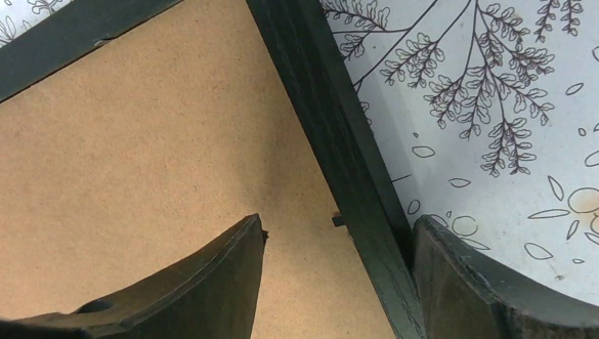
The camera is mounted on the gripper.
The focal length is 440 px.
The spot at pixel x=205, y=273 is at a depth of 95 mm.
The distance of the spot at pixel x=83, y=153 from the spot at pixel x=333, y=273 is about 117 mm.
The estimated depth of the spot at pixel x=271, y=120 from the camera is 151 mm.
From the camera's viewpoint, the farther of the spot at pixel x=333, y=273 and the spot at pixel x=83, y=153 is the spot at pixel x=83, y=153.
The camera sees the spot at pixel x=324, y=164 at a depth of 145 mm.
